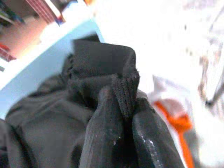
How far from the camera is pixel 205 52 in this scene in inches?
34.90

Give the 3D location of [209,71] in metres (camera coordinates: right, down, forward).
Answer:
(0.550, -0.075, 0.821)

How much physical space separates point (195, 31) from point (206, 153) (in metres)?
0.773

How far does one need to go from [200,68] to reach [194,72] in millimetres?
39

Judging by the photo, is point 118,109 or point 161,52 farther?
point 161,52

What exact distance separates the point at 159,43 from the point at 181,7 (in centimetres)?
38.7

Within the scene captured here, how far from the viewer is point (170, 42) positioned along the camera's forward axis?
3.351 ft

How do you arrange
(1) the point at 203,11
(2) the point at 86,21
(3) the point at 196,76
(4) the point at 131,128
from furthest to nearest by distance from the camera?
(1) the point at 203,11
(3) the point at 196,76
(2) the point at 86,21
(4) the point at 131,128

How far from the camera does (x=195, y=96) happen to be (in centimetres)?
78.6

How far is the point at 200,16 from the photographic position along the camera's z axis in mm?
1032

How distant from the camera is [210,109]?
73.1cm

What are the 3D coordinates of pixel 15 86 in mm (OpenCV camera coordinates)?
(-250, 4, 359)

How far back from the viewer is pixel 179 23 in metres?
1.071

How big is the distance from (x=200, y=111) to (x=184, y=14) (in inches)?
30.21

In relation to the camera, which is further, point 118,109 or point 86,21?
point 86,21

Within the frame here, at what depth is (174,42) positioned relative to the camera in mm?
1008

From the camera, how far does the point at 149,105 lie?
70 mm

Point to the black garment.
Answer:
(95, 66)
